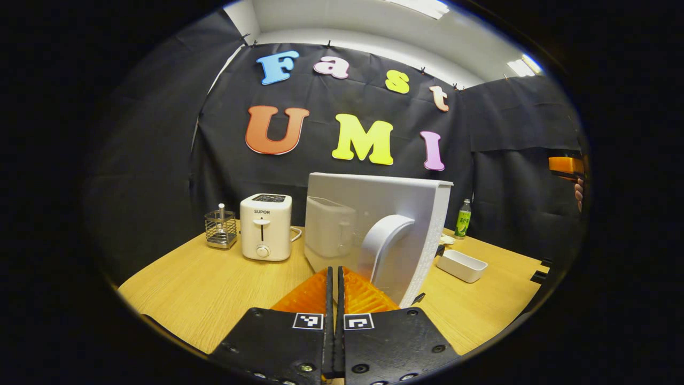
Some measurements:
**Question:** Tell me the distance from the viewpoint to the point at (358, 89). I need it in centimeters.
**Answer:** 79.8

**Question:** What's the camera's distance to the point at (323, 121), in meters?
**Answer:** 0.764

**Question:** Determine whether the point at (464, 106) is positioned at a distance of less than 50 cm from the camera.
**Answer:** No.

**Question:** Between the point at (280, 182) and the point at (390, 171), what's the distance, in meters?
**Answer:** 0.548

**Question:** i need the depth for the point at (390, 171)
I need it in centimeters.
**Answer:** 85.5

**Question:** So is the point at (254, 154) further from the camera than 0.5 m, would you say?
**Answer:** Yes.

